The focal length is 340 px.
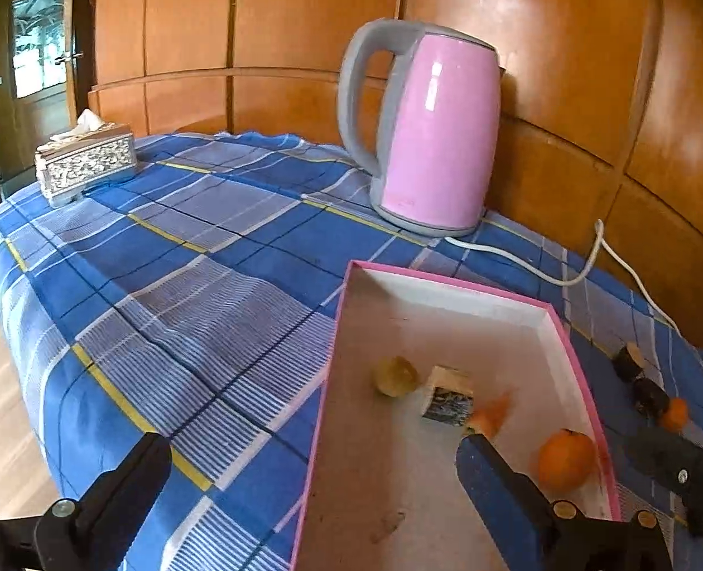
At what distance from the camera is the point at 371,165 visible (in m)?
0.38

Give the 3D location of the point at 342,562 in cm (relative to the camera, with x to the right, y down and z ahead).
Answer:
(-0.1, 12.8, 12.2)

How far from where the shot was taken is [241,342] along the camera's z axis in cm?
22.5

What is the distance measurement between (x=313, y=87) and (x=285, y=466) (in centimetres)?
63.5

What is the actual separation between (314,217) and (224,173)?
8.05 inches

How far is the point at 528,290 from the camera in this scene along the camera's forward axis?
340 mm

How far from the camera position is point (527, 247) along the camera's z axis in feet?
1.40

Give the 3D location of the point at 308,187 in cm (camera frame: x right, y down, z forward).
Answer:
(-5.7, -14.0, 46.8)

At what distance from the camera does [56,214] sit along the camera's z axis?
0.37 metres

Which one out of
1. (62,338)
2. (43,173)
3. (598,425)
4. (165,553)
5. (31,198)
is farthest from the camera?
(31,198)

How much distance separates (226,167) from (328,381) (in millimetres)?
459

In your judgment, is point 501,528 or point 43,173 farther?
point 43,173

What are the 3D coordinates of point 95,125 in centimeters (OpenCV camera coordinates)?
(-40.5, -28.8, 40.5)

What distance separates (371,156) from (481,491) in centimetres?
35.6

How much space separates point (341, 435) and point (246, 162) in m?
0.50

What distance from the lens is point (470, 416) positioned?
7.11 inches

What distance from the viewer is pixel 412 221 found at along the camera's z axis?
0.39 m

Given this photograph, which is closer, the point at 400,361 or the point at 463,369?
the point at 400,361

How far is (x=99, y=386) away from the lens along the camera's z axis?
0.17m

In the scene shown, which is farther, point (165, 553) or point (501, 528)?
point (165, 553)

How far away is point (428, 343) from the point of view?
0.816 ft

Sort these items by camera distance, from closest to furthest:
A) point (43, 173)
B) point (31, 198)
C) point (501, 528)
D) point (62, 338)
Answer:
point (501, 528) → point (62, 338) → point (43, 173) → point (31, 198)

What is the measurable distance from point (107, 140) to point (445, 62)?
1.598 feet
